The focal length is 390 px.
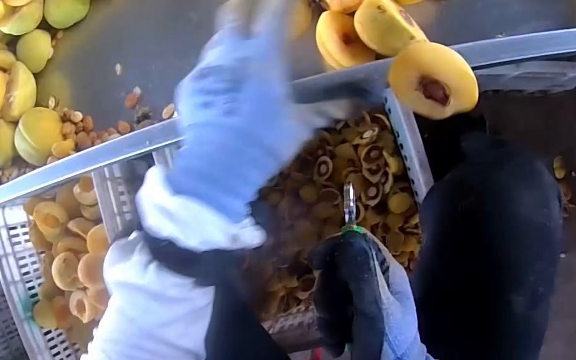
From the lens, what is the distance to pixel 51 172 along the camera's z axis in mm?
369

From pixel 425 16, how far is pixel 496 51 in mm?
91

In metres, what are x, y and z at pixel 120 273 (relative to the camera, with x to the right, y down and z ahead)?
(-0.112, 0.062, 0.236)

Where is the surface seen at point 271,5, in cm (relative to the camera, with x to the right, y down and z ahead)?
(-0.9, -11.7, 24.0)

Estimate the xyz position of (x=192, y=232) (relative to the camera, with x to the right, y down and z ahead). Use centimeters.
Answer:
(-5.5, 3.0, 21.6)

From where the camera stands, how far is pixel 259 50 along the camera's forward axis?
236mm

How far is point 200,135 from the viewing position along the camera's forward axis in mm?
239

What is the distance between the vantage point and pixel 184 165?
245 millimetres

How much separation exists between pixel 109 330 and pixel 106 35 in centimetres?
34.5

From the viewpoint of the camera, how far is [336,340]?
10.97 inches

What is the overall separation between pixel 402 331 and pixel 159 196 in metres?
0.192

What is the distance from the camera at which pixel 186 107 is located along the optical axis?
9.80 inches

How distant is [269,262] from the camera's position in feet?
2.046

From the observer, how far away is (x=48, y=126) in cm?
39.5

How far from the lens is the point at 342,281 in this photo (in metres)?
0.271

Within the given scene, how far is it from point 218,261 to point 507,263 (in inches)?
18.12
